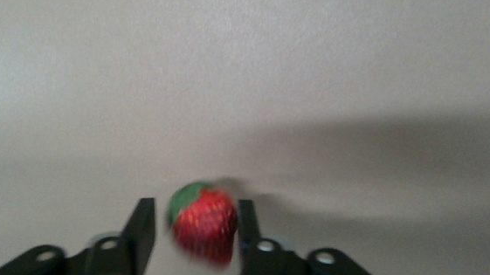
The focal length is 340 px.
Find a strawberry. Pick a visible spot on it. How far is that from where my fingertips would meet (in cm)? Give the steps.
Where the fingertips would meet: pixel (197, 218), depth: about 16.4 cm
Strawberry: pixel (203, 212), depth: about 14.2 cm
Forward = object depth - fingertip depth = 14.2 - 16.4 = -2.2 cm
Right of the fingertips: about 0.4 cm
Down from the fingertips: about -1.1 cm
Distance = sqrt(forward^2 + right^2 + down^2) = sqrt((-2.2)^2 + 0.4^2 + (-1.1)^2) = 2.5 cm
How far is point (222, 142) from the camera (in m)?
0.178
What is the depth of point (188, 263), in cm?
19.0
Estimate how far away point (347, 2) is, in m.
0.155
